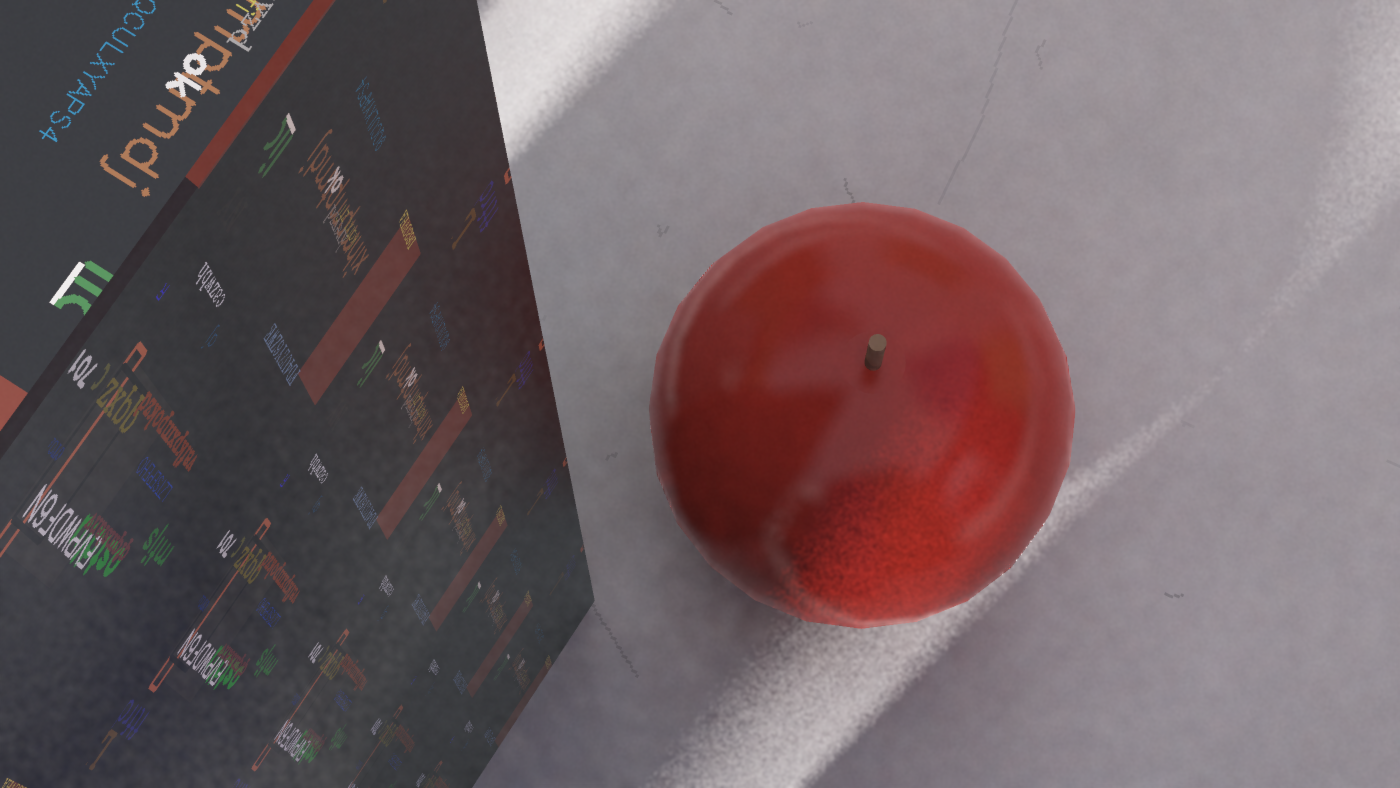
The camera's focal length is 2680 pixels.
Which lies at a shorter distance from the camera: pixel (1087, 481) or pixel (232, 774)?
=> pixel (232, 774)
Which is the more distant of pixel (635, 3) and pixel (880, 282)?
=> pixel (635, 3)
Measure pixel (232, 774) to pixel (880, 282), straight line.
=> 5.9 in
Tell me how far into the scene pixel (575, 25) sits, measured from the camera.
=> 18.2 in
